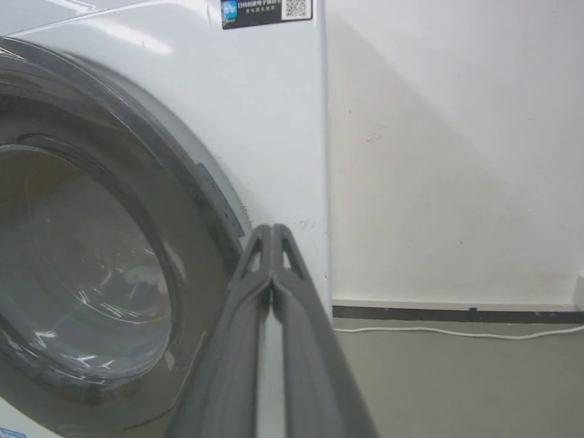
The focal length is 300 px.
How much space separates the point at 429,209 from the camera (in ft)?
2.614

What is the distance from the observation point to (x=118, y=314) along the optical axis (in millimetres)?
378

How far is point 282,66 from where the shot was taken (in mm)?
219

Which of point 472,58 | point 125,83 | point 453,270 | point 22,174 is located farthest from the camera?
point 453,270

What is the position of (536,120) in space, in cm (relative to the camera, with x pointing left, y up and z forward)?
(-55.6, 22.5, 70.6)

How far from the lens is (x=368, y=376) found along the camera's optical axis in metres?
0.741

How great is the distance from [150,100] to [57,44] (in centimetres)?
11.0

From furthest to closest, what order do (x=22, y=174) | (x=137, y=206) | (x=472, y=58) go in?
(x=472, y=58) → (x=22, y=174) → (x=137, y=206)

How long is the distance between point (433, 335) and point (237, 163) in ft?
2.744

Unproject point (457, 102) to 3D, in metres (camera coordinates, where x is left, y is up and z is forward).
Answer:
(-0.379, 0.269, 0.713)

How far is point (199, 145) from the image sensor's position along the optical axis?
0.781 feet

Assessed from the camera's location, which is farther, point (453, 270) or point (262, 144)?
point (453, 270)

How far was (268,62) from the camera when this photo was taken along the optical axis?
0.719ft

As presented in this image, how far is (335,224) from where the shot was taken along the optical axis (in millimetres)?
843

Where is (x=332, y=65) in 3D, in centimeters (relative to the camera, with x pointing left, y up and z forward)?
(-9.5, 36.8, 71.9)

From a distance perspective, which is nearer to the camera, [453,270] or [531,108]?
[531,108]

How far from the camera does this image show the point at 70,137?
0.230 metres

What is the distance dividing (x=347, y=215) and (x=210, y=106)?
0.637 meters

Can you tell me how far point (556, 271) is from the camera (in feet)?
2.682

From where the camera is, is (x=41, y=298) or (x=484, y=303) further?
(x=484, y=303)

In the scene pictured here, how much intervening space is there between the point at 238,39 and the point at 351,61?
57.7 centimetres

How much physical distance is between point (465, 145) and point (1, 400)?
3.491ft

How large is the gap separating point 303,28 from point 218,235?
0.162 meters
